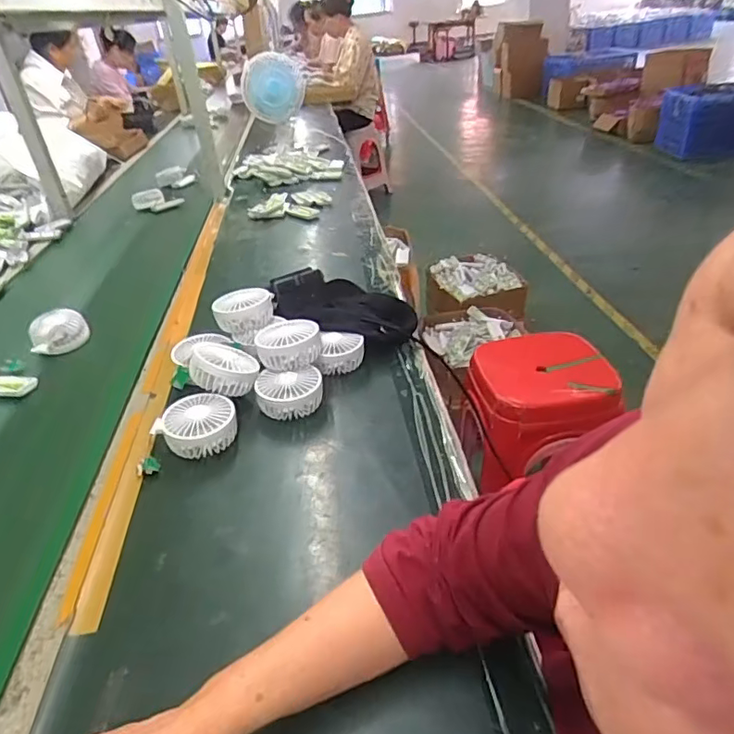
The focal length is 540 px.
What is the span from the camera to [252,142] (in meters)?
1.804

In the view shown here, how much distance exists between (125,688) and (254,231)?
1037 millimetres

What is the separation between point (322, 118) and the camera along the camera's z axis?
87.24 inches

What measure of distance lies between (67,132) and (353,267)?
1277 millimetres

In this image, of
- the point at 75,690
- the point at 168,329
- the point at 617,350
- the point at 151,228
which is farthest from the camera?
the point at 617,350

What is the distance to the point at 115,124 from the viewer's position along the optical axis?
2367 mm

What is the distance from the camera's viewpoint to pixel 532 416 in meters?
1.066

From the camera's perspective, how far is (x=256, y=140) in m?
1.801

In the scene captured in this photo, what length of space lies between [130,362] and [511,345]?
0.998 meters

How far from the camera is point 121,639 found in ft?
1.535

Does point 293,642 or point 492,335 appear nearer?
point 293,642

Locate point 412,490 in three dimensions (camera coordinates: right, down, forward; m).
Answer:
(0.050, 0.136, 0.600)

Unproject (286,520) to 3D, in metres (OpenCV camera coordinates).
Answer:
(-0.086, 0.164, 0.578)

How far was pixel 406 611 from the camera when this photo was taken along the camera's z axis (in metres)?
0.415

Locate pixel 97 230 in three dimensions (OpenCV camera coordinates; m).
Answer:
(-0.718, -0.365, 1.431)

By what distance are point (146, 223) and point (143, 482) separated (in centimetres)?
108.6

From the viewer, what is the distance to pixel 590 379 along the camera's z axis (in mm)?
1126

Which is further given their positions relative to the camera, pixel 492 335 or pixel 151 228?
pixel 492 335

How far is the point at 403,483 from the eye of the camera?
611 mm

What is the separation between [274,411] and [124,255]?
103.5cm

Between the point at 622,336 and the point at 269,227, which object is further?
the point at 622,336

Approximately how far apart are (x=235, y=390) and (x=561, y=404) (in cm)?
66.3

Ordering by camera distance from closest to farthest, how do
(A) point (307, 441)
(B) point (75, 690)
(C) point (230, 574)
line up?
(B) point (75, 690) < (C) point (230, 574) < (A) point (307, 441)
